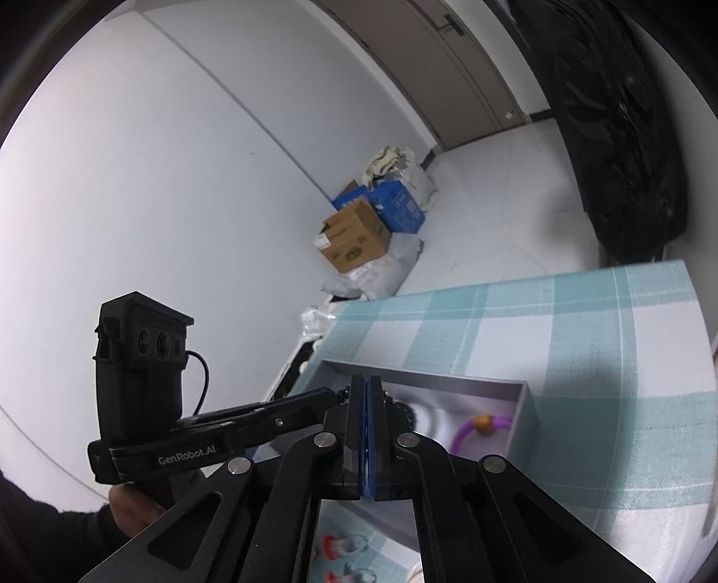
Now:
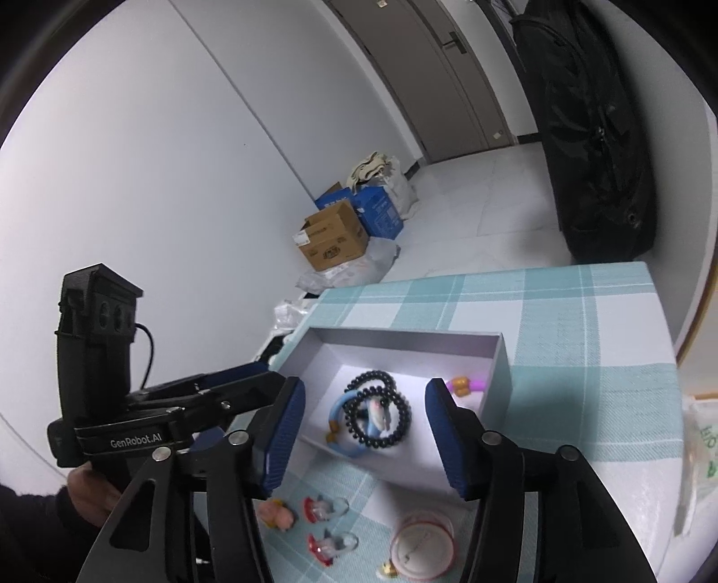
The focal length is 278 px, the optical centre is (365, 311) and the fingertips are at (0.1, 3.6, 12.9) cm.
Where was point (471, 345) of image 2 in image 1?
[493, 390]
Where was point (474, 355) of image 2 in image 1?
[497, 398]
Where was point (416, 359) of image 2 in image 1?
[437, 396]
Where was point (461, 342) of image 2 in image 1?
[481, 386]
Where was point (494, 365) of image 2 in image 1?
[519, 410]
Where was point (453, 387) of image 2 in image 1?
[474, 427]
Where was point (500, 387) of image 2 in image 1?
[525, 429]
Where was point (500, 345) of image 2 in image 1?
[525, 390]
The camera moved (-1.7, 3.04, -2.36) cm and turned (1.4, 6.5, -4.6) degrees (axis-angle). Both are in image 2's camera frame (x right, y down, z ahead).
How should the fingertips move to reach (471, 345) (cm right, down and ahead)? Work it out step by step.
Match in image 1: (493, 390)
Lens distortion: too large to triangulate
Estimated depth: about 16.8 cm
Right of the camera: about 6.8 cm
Down from the camera: about 2.2 cm
Offset = (right, down, depth) - fingertips = (6.8, 2.2, 16.8) - (0.1, 3.6, 12.9) = (6.7, -1.4, 3.9) cm
Between the fingers? no
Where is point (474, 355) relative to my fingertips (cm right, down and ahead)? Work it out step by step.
Match in image 1: (497, 398)
Lens distortion: too large to triangulate
Estimated depth: about 17.5 cm
Right of the camera: about 7.3 cm
Down from the camera: about 3.0 cm
Offset = (right, down, depth) - fingertips = (7.3, 3.0, 17.5) - (0.1, 3.6, 12.9) = (7.2, -0.6, 4.6) cm
Between the fingers? no
